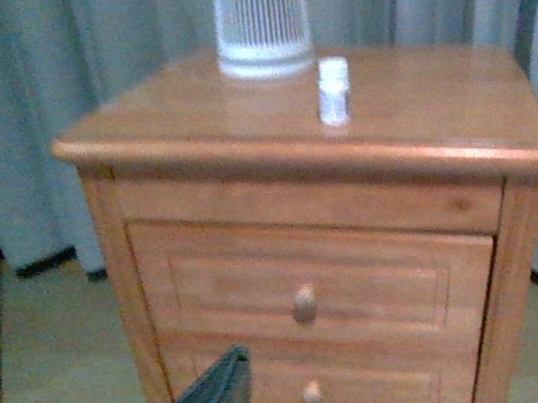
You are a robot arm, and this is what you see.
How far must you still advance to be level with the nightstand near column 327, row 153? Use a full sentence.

Looking down the gripper's axis, the fingertips are behind the nightstand near column 327, row 153 by 0.399 m.

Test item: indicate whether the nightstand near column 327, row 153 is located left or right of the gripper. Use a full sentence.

In the photo, the nightstand near column 327, row 153 is found to the left of the gripper.

